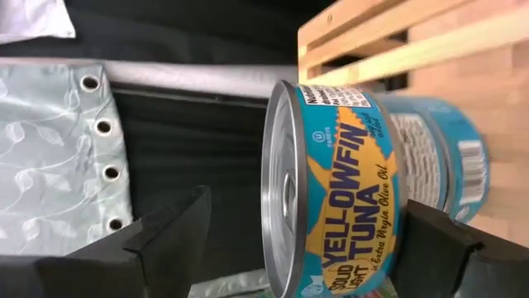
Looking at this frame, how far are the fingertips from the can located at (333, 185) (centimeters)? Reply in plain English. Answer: Roughly 3 cm.
